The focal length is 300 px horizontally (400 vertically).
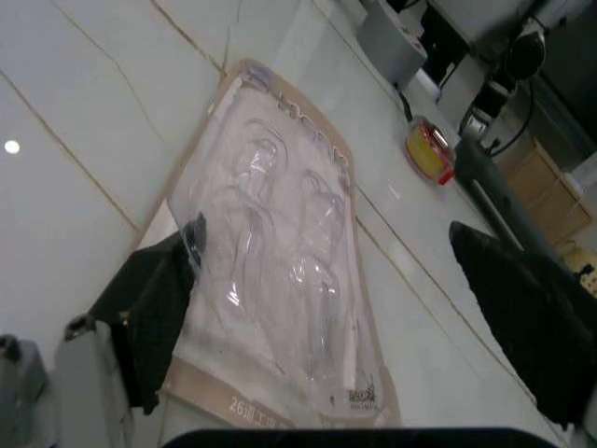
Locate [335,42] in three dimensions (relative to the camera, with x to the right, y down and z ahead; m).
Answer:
(0.050, -0.173, 0.378)

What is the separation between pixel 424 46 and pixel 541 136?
154.8 cm

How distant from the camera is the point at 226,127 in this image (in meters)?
0.174

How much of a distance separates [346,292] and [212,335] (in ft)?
0.267

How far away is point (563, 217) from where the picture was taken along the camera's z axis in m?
1.564

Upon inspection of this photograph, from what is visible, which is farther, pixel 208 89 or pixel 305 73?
pixel 305 73

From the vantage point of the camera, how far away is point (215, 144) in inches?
6.38

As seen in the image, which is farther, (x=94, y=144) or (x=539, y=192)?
(x=539, y=192)

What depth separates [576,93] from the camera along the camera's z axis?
1.550 metres

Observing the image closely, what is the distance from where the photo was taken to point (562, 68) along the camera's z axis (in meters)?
1.555

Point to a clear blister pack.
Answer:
(280, 253)

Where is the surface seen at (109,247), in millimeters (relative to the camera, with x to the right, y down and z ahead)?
(-65, 6, 105)

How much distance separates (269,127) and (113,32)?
3.63 inches

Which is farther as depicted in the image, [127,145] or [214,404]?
[127,145]

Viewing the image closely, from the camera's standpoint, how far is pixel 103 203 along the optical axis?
11.1 cm

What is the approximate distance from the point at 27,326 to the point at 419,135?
1.086 feet

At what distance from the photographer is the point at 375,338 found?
0.164 metres

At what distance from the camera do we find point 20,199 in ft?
0.316
